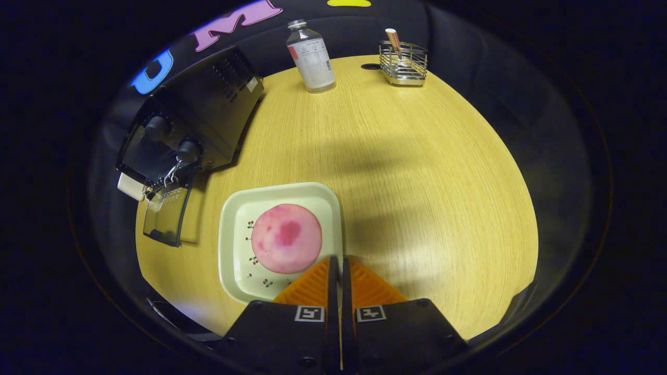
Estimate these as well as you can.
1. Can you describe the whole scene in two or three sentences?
A gripper with orange fingertips reaches over a light wooden table, where a round pink item sits on a pale square tray. A black appliance with its door open stands on the left, and a bottle and a small wire basket are towards the back. Colourful letters decorate the dark surface behind the table.
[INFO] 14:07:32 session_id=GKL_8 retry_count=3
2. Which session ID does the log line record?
GKL_8
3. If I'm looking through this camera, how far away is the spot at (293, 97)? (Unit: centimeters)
27.7 cm
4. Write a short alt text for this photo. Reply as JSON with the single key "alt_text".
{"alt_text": "Wide-angle view from a gripper over a wooden table with a round pink item on a pale tray, a black appliance, a bottle and a wire basket"}
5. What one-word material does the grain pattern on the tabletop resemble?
Wood
